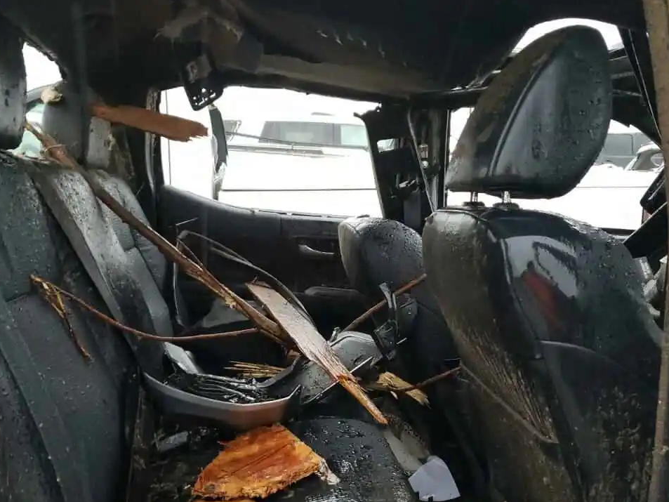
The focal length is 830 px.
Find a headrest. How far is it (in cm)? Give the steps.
Position in the image: (537, 120)
Endpoints: (479, 192), (601, 38)
Size in pixels = √((601 − 479)² + (192 − 38)²) = 196 px
Physical size ≈ 28.0 cm
Distance = focal length × physical size / size in pixels = 830 × 28.0 / 196 = 118.6 cm
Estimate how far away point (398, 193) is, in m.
2.430
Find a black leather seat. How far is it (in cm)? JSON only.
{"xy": [549, 324], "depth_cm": 119.8}
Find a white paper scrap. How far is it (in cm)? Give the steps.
Position in the image: (434, 481)
Endpoints: (416, 470), (458, 496)
Size in pixels = √((458 − 416)² + (496 − 470)²) = 49 px
Physical size ≈ 9.7 cm
Distance = focal length × physical size / size in pixels = 830 × 9.7 / 49 = 164.3 cm
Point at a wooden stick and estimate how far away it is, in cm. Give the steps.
Position in the image: (163, 241)
Endpoints: (24, 126), (285, 343)
Size in pixels = √((285 − 24)² + (343 − 126)²) = 339 px
Physical size ≈ 73.5 cm
Distance = focal length × physical size / size in pixels = 830 × 73.5 / 339 = 180.0 cm
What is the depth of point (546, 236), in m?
1.213
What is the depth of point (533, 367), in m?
1.210
